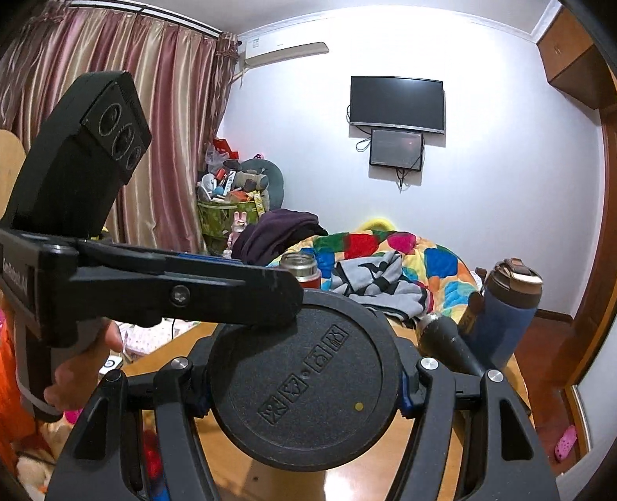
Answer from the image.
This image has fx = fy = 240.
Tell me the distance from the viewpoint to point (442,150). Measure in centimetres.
around 150.9 cm

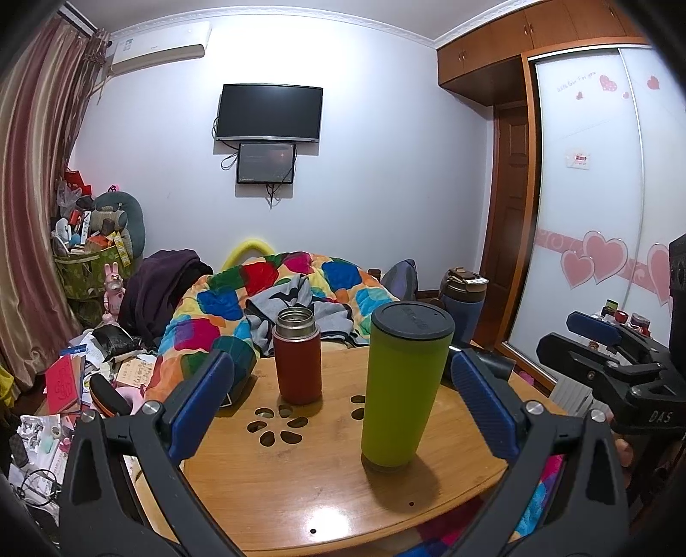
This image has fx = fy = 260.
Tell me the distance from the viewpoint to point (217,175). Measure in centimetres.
around 162.7 cm

